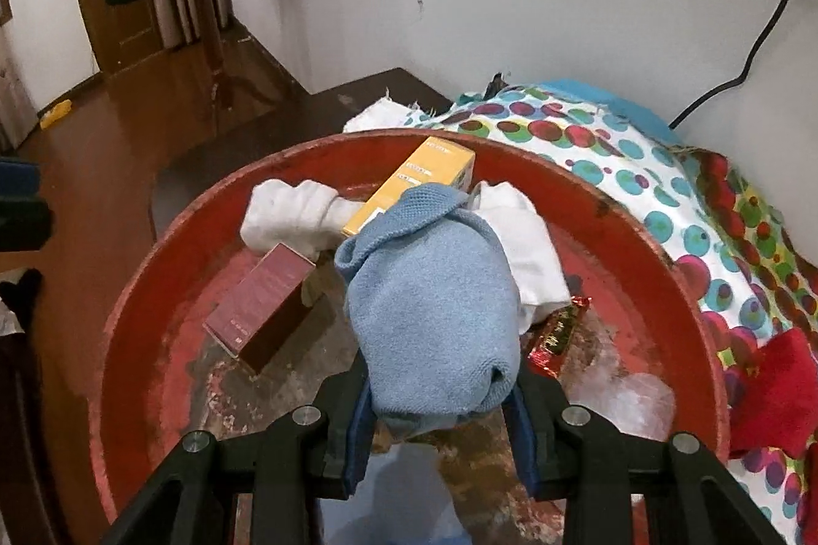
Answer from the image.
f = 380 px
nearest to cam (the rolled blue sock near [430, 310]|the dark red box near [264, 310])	rolled blue sock
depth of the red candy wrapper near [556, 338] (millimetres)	181
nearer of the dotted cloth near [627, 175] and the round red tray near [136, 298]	round red tray
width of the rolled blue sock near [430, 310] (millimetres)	48
